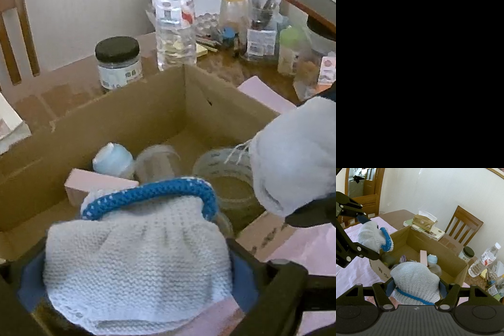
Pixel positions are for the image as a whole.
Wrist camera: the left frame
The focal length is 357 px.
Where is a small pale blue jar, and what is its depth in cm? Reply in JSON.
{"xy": [112, 160], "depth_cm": 39.6}
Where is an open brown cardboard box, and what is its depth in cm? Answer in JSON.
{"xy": [29, 182], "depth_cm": 38.2}
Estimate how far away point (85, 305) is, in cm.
11.6
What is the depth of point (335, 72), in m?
0.440
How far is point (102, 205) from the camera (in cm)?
14.8
